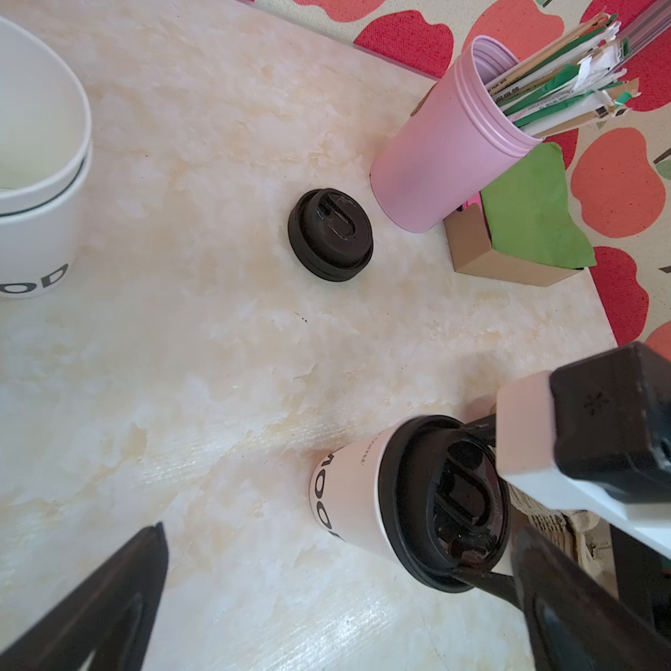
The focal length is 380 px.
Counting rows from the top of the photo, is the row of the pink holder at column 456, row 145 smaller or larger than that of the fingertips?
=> smaller
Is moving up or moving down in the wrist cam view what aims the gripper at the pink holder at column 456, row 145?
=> up
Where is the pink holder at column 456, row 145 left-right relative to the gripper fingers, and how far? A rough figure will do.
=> 110 mm right
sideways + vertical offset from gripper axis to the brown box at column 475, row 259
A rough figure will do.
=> 165 mm right, then 47 mm down
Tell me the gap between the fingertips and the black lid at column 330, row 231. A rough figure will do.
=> about 290 mm
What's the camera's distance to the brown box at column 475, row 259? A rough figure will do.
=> about 454 mm
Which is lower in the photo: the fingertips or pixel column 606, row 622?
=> pixel column 606, row 622
